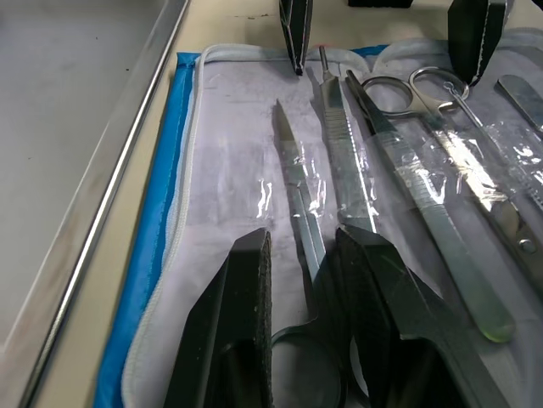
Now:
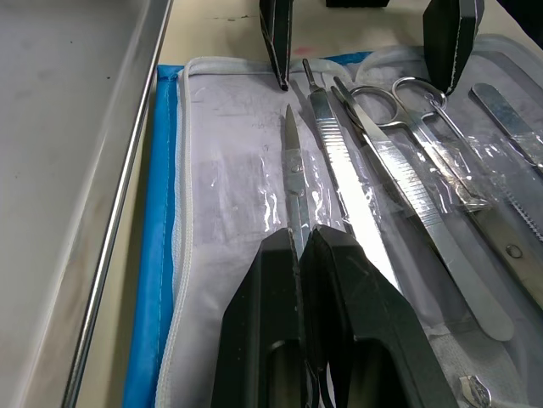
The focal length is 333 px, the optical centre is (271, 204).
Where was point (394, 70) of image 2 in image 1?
[415, 62]
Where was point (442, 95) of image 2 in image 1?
[465, 86]
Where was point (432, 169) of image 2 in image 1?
[443, 159]
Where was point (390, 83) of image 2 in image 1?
[409, 74]
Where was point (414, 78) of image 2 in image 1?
[435, 68]
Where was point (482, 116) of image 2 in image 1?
[508, 109]
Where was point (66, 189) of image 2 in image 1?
[71, 166]
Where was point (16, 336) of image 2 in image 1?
[2, 303]
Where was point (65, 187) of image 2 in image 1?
[71, 165]
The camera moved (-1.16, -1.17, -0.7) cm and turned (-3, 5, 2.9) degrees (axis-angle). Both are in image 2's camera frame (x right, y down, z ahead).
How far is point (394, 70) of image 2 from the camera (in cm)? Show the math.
Same point in image 1: (415, 62)
Lens distortion: small
With the camera's turn undone = (415, 62) rotated by (3, -5, -2.9) degrees = (377, 40)
Shift in y = 40 - 70 = -30 px
Pixels from centre = 40 - 204 = -164 px
Depth = (focal length * move down - pixels from centre * move ahead) / shift = (333 * (-1.17) - (-164) * (-0.7)) / (-30) = (-389.61 - 114.8) / (-30) = -504.41 / (-30) = 16.8 cm
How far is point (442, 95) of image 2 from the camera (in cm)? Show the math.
Same point in image 1: (465, 86)
Lens distortion: small
With the camera's turn undone = (465, 86) rotated by (3, -5, -2.9) degrees = (425, 63)
Shift in y = 63 - 95 = -32 px
Pixels from centre = 63 - 204 = -141 px
Depth = (focal length * move down - pixels from centre * move ahead) / shift = (333 * (-1.17) - (-141) * (-0.7)) / (-32) = (-389.61 - 98.7) / (-32) = -488.31 / (-32) = 15.3 cm
